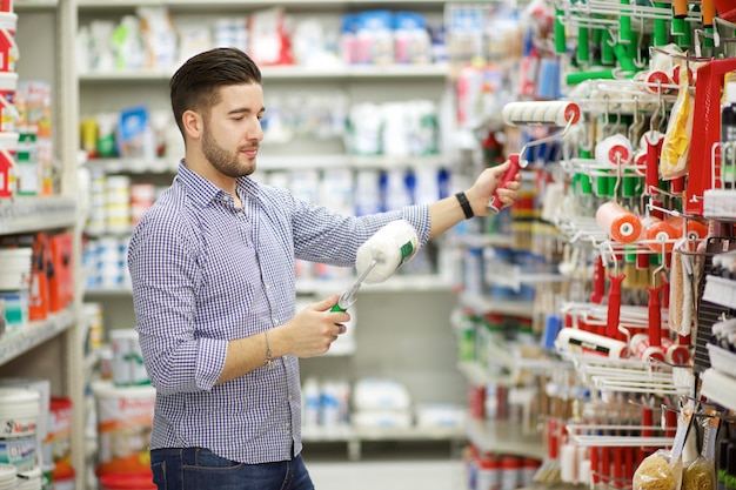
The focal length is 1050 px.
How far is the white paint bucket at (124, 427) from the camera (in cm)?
403.9
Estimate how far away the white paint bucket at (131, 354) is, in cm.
416.0
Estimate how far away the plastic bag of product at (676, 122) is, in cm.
196.8
